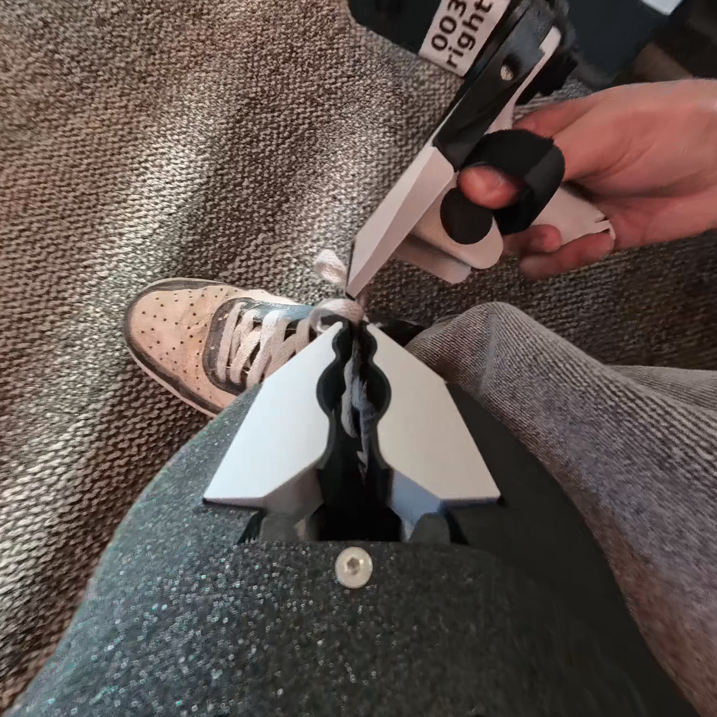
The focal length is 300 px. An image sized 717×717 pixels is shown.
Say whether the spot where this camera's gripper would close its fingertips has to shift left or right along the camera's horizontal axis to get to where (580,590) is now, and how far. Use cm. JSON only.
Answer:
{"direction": "right", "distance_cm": 3.7}

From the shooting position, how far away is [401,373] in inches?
4.02

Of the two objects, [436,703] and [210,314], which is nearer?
[436,703]

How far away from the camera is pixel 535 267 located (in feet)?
0.59

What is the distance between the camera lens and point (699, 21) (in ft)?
1.18

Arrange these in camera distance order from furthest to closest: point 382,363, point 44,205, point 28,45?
1. point 28,45
2. point 44,205
3. point 382,363

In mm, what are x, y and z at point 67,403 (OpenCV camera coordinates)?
(-233, 36, 241)

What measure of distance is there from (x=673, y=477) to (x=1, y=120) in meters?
0.49

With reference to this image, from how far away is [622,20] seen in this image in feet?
0.97

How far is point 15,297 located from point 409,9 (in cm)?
34.9

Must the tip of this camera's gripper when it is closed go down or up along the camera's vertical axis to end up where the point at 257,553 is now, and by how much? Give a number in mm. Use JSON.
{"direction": "down", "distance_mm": 48}

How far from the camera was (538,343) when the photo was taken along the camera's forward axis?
0.300 ft

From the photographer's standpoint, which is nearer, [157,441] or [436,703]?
[436,703]

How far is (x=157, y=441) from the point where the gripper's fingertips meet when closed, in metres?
0.21

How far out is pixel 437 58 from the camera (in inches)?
6.74

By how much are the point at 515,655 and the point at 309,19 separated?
49.9cm

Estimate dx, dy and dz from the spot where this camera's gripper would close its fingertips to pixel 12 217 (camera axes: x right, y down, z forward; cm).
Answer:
(-29.8, -10.7, 10.6)

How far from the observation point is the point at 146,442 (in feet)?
0.80

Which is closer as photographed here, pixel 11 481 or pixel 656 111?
pixel 656 111

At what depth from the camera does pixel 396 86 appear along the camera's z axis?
322mm

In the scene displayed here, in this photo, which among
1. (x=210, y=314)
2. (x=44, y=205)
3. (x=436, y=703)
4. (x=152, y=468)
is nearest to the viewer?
(x=436, y=703)

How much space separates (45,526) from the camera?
22.6 centimetres

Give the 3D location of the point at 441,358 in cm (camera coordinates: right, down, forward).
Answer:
(3.5, 0.0, 12.7)

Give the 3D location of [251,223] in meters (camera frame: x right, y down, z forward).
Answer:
(-0.101, -0.127, 0.283)

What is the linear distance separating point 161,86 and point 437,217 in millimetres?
344

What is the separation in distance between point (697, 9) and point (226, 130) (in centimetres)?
57.5

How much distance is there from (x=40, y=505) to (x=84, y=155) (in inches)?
11.81
